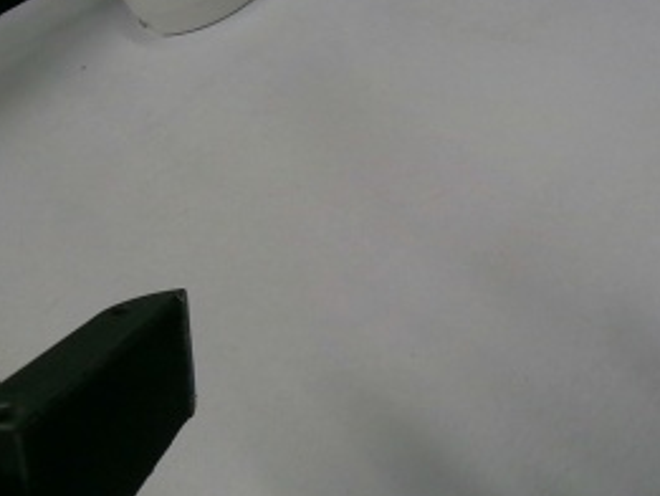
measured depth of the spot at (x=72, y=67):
39.1cm
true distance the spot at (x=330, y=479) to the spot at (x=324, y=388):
2.8cm
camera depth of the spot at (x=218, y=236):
23.1cm
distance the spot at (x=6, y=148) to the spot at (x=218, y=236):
19.3cm
